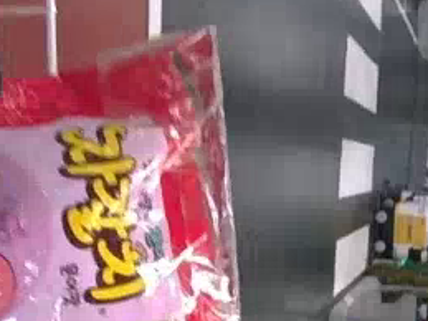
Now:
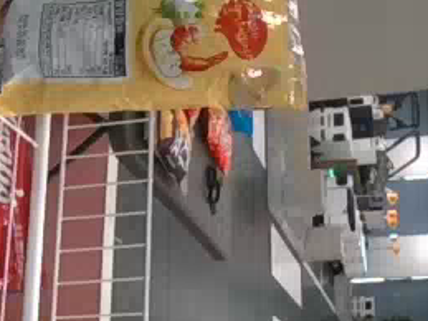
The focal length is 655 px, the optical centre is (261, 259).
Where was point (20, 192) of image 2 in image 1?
out of view
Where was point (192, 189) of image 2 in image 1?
out of view
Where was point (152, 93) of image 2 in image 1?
out of view
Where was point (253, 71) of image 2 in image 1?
out of view
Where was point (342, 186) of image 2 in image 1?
out of view
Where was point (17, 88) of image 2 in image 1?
out of view
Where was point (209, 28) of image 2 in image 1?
out of view
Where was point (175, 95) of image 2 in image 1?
out of view
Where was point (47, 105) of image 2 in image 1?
out of view
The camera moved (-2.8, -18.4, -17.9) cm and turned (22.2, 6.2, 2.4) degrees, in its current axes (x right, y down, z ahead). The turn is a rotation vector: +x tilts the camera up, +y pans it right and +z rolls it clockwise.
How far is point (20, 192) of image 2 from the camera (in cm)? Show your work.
Match in image 1: out of view, so can't triangulate
Depth: about 52.3 cm
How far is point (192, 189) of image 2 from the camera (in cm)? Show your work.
Match in image 1: out of view, so can't triangulate
Depth: about 151.6 cm
